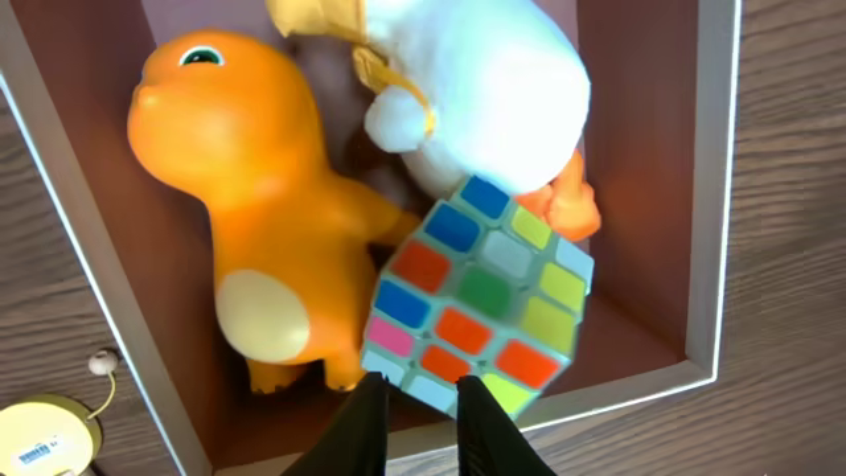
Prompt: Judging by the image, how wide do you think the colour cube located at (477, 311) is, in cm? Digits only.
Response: 6.3

